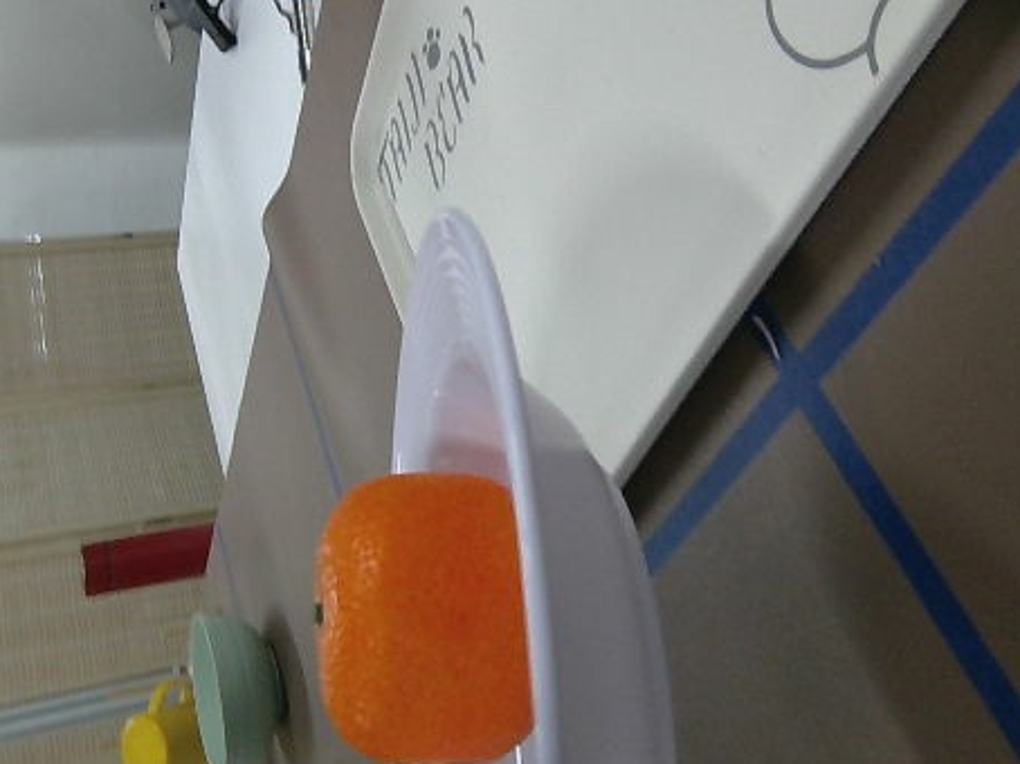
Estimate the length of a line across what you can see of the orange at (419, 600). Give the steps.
Real size ≈ 5.2 cm
Edges: (410, 476), (431, 763)
Size in the image = √((431 - 410)² + (763 - 476)²) = 288 px
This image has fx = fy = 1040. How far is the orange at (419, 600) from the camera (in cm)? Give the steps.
Distance from the camera = focal length × real size / size in the image = 1040 × 5.2 / 288 = 18.8 cm
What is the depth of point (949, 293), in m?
0.238
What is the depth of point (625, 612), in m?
0.167
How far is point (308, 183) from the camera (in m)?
0.687
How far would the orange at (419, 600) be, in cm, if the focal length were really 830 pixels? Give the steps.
Distance from the camera = focal length × real size / size in the image = 830 × 5.2 / 288 = 15.0 cm
